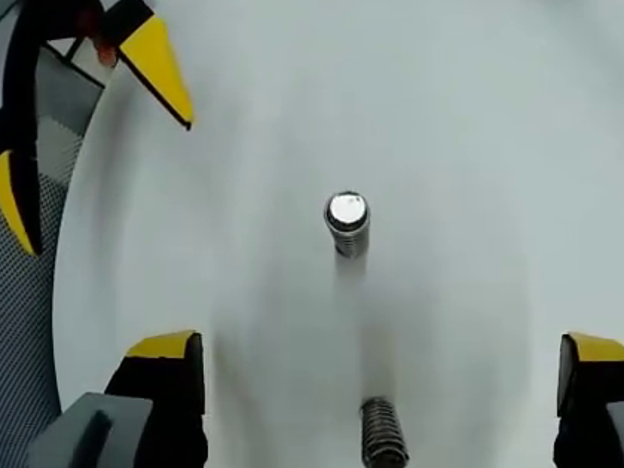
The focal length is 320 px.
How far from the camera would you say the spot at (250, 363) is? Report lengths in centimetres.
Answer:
Approximately 14.9 centimetres.
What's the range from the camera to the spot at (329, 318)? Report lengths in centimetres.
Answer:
Approximately 14.9 centimetres.
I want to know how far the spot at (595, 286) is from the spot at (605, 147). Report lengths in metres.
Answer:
Approximately 0.106 metres.
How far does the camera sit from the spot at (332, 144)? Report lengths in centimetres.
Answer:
Approximately 17.2 centimetres.
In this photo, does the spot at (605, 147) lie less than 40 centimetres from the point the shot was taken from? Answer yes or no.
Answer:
Yes.
